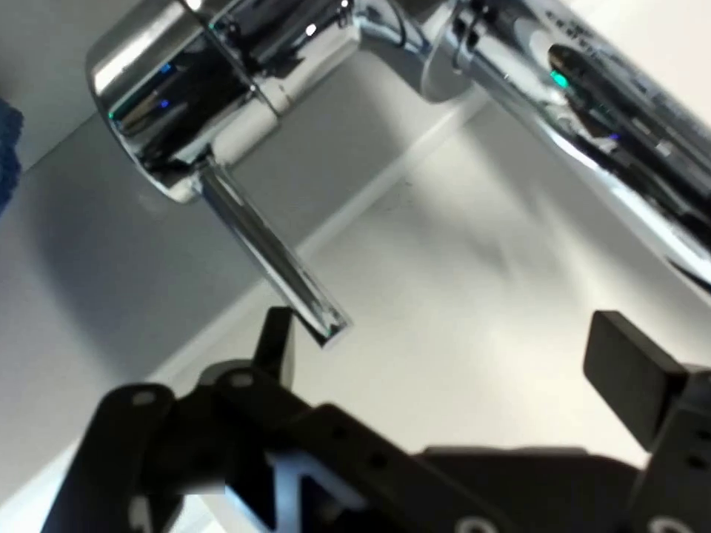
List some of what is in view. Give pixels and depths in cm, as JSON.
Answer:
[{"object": "lever", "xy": [272, 256], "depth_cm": 14.3}]

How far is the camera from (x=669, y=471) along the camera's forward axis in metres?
0.082

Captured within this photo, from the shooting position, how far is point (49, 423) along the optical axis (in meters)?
0.196

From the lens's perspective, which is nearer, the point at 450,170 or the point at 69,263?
the point at 69,263

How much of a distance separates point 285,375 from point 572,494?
0.069 metres

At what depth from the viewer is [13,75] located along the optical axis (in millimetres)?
182

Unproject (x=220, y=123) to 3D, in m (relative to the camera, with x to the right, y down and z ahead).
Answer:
(-0.037, -0.039, 0.147)

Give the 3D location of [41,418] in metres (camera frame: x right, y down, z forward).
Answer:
(-0.116, 0.056, 0.197)

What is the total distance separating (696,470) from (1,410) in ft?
0.714

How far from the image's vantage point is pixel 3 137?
0.155m

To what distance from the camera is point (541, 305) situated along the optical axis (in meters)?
0.229

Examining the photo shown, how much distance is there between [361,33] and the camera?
0.153m

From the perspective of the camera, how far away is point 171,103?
141 millimetres

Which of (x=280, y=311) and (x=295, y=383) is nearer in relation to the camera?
(x=280, y=311)

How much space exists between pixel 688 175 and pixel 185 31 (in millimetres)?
129

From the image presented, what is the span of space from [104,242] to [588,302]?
0.647ft

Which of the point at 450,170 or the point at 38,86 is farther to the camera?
the point at 450,170

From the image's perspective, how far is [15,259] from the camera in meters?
0.209
